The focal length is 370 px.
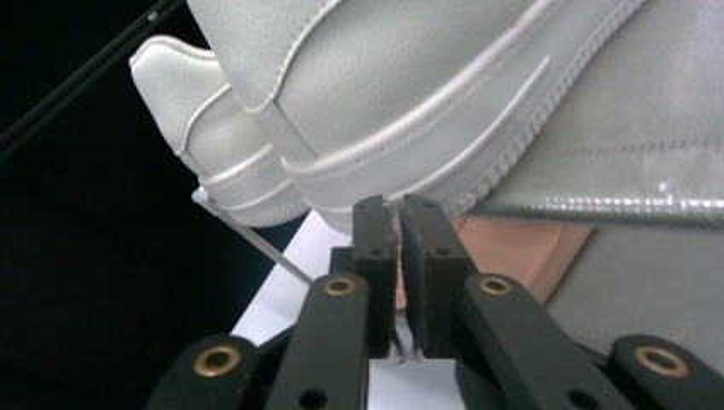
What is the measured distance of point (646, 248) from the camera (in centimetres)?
26.1

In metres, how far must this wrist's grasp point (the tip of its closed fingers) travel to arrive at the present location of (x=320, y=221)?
0.45

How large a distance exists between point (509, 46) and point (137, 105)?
1132mm

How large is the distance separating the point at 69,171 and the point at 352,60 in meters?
1.14

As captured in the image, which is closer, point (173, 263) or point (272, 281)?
point (272, 281)

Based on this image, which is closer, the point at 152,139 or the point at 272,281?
the point at 272,281

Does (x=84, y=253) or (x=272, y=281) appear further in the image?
(x=84, y=253)

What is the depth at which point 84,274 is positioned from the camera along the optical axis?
1002 millimetres

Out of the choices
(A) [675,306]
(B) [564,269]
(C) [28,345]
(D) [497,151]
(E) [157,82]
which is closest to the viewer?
(D) [497,151]

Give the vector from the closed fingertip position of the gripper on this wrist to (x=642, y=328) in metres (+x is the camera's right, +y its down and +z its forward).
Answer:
(0.170, 0.072, 0.121)

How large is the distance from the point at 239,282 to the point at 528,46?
1334mm

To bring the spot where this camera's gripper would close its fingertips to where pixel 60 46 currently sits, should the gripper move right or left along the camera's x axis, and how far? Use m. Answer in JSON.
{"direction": "left", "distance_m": 0.717}

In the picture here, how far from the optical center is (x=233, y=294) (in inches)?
51.33

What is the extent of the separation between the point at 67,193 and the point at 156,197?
21.1 cm

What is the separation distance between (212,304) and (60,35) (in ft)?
2.82

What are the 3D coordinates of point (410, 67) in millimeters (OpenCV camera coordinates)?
(14, -40, 109)

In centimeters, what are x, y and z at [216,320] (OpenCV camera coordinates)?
(-49.7, 39.6, 126.6)

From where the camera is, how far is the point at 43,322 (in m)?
0.94

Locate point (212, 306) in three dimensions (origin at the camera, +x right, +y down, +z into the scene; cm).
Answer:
(-50.5, 34.7, 125.6)

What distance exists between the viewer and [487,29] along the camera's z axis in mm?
113

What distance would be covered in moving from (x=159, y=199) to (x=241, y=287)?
1.371 ft

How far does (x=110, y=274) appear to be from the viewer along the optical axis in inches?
41.10

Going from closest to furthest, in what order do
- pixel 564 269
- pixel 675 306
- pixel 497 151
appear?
pixel 497 151
pixel 675 306
pixel 564 269

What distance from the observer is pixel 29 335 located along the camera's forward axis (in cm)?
92.4

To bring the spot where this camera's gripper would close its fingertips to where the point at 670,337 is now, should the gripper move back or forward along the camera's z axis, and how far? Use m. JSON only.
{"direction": "forward", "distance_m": 0.110}

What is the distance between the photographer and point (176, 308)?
3.853ft

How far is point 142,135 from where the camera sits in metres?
1.04
